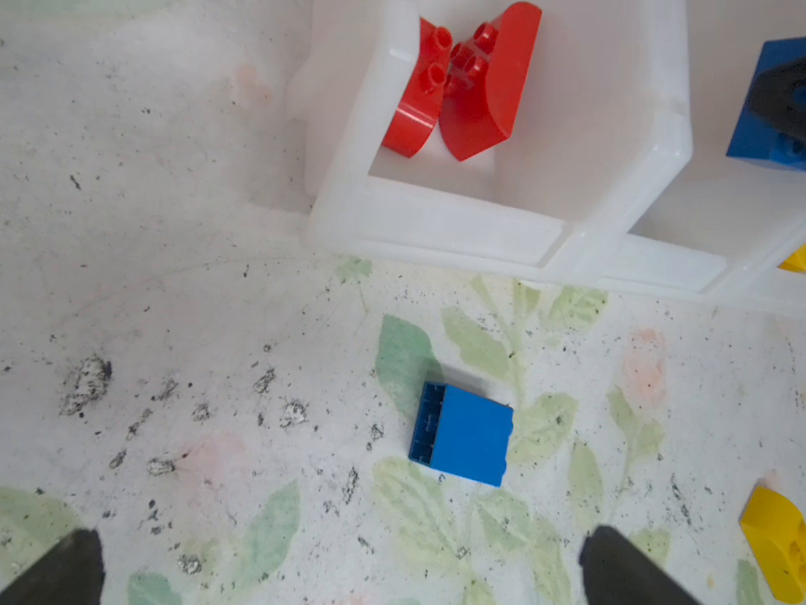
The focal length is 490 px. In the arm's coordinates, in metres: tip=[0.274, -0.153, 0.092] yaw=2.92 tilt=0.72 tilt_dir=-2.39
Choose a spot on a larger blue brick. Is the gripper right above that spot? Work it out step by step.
Larger blue brick: at (760, 143)
Spot straight below the gripper: (241, 464)
Offset right in the picture ~ 0.196 m
Offset up in the picture ~ 0.115 m
Picture right, in the arm's axes = (cos(yaw), sin(yaw)) = (cos(2.92), sin(2.92)) = (-0.976, 0.220)
Picture up, in the arm's axes = (-sin(yaw), cos(yaw)) = (-0.220, -0.976)
Move = offset right * picture right + offset up * picture up = 0.196 * (-0.976, 0.220) + 0.115 * (-0.220, -0.976) = (-0.217, -0.069) m
New position = tip + move = (0.274, -0.153) + (-0.217, -0.069) = (0.057, -0.222) m
Length of the move = sqrt((-0.217)**2 + (-0.069)**2) = 0.228 m
Lined up (within 0.02 m)? 0.228 >= 0.02, so no
